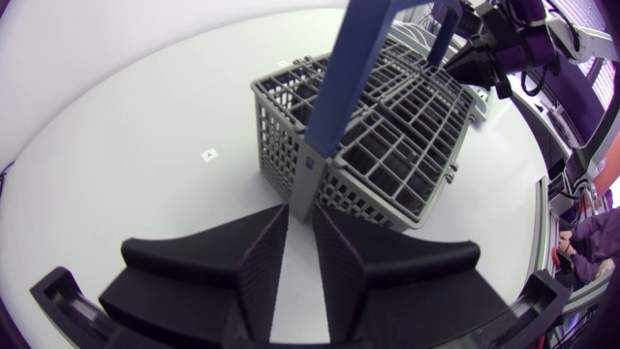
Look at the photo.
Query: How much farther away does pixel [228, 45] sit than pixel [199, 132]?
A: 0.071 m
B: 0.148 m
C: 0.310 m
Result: B
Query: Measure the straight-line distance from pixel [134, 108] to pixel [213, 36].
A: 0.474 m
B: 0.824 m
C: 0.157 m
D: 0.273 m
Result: D
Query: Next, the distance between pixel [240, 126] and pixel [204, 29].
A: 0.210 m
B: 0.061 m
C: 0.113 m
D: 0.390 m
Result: D
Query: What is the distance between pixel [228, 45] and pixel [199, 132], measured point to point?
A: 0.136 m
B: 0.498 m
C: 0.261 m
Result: C
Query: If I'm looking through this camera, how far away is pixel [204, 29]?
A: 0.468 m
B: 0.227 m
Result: A
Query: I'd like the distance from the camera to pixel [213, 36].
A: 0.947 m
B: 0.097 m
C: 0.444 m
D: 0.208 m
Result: C
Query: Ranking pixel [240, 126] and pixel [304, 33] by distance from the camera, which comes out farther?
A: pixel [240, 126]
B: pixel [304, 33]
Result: B
